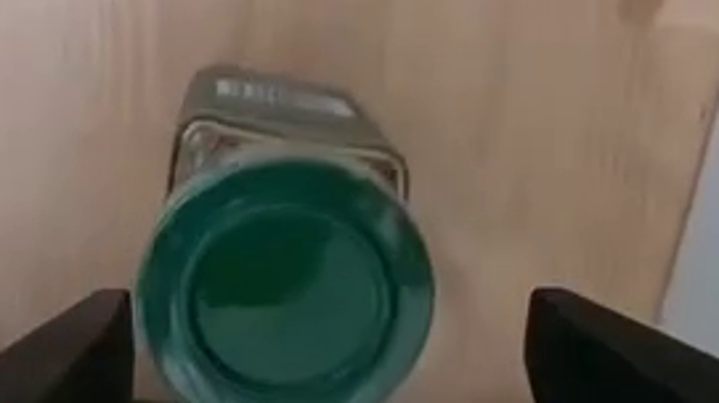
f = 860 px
Compute the depth of the green jar located at (287,290) in camera coordinates. Answer in inches. -> 4.8
What's the as-the-crow-flies distance from the green jar located at (287,290) to pixel (683,316) in inches? -> 5.9
What depth does the camera see pixel (683,316) at in inches? -> 9.4
Distance from camera to pixel (404,3) minus distance to pixel (290,396): what is it in inches? -> 3.8
closer one? pixel (393,22) / pixel (338,345) -> pixel (338,345)
In this picture, how far from the camera is pixel (396,292) in inches? -> 4.9
